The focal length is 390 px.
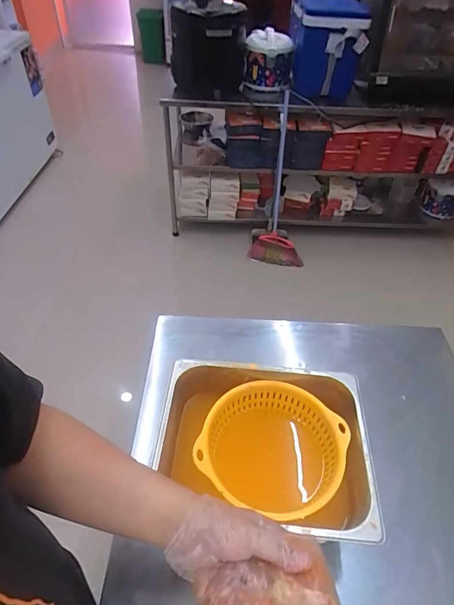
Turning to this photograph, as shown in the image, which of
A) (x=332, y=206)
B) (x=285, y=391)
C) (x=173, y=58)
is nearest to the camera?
(x=285, y=391)

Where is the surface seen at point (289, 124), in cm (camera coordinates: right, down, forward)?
(38.1, -108.3, 237.6)

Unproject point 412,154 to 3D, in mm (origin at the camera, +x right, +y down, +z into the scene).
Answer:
(1011, -807, 2129)

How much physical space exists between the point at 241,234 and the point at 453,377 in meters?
1.799

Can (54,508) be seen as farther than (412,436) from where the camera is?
No

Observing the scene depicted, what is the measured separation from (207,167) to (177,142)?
392mm

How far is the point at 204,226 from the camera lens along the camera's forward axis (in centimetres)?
265.8

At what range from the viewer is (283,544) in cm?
39.9

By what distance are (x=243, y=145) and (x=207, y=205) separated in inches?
17.43

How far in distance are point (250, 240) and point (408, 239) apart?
108.4cm

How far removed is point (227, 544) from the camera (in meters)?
0.405

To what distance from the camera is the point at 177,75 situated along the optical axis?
213.2 centimetres

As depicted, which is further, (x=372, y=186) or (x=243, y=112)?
(x=372, y=186)

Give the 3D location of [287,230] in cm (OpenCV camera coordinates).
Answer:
(40.5, -48.7, 262.3)

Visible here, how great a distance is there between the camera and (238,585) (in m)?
0.391

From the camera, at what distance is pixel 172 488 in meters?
0.458

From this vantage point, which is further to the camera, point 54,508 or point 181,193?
point 181,193

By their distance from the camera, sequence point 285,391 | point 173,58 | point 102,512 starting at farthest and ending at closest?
point 173,58 → point 285,391 → point 102,512

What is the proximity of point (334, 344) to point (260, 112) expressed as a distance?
5.594 feet

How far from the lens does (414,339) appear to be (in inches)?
36.46

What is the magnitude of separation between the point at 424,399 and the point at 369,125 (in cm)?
172.7

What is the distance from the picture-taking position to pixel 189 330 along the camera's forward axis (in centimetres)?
94.4

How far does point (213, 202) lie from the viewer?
100.10 inches
